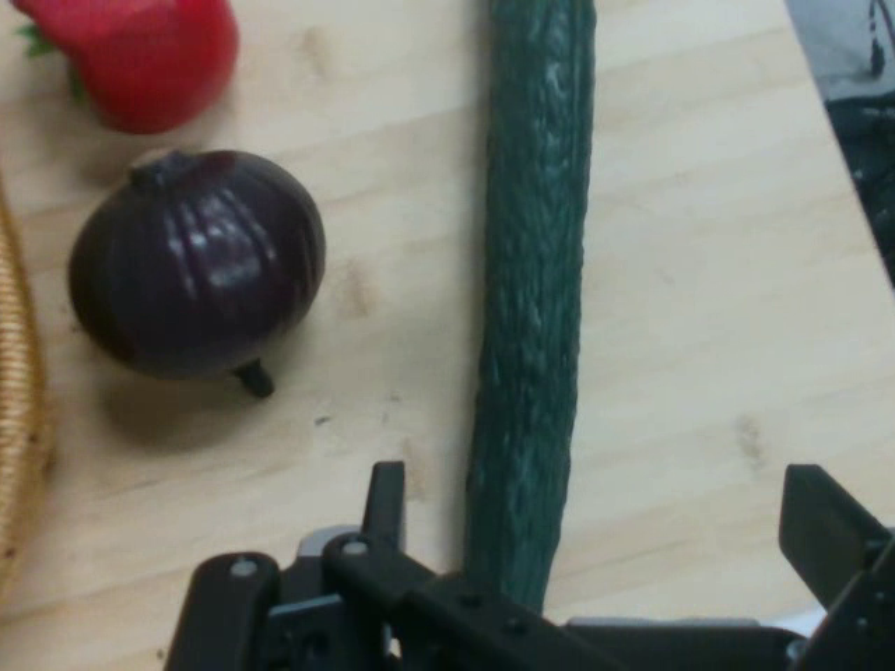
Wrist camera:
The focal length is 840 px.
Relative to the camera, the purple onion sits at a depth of 25 cm.
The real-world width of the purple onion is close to 7 cm.
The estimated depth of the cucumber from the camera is 28 cm.
